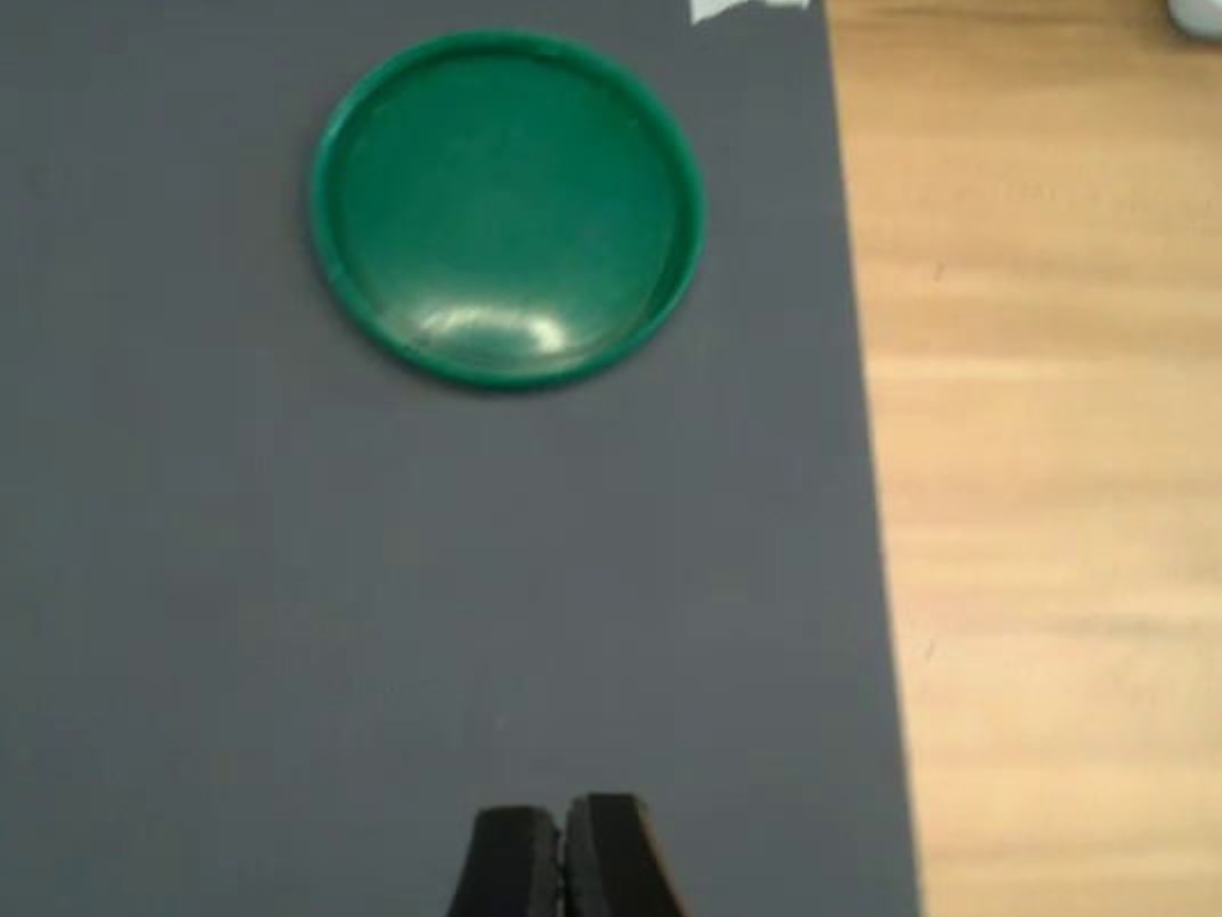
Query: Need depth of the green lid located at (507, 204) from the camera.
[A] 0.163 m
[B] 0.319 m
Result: B
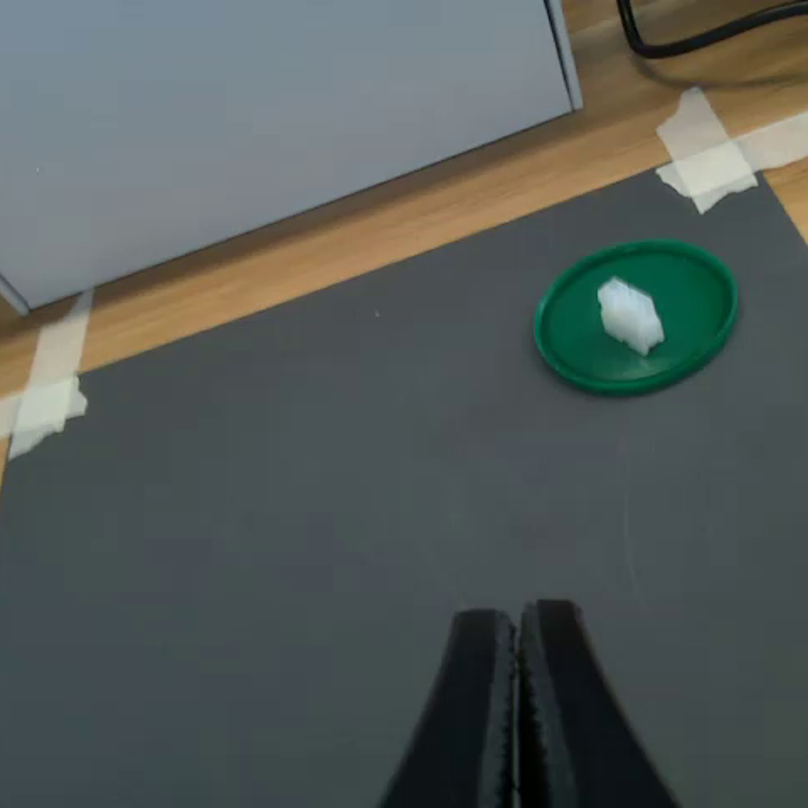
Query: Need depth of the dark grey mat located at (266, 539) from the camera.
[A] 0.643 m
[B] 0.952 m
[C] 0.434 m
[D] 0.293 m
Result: C
